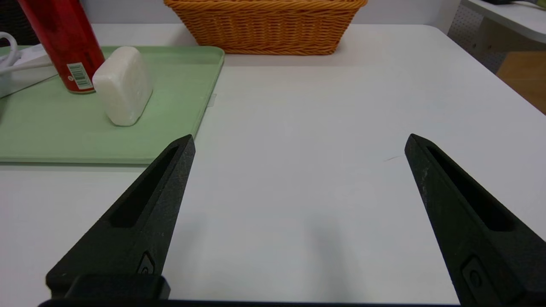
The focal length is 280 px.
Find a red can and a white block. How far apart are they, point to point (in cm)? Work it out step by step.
Red can: pixel (57, 18), depth ≈ 29.7 cm
White block: pixel (122, 80), depth ≈ 28.0 cm
Gap across the image ≈ 10.8 cm
Depth gap = 29.7 - 28.0 = 1.7 cm
Distance = √(gap across the image² + depth gap²) = √(10.8² + 1.7²) = 10.9 cm
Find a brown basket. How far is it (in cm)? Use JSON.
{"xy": [254, 27], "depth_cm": 41.1}
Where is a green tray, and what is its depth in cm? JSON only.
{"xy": [57, 129], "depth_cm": 30.2}
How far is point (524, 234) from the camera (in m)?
0.07
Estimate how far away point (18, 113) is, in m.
0.33
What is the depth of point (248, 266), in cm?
18.8
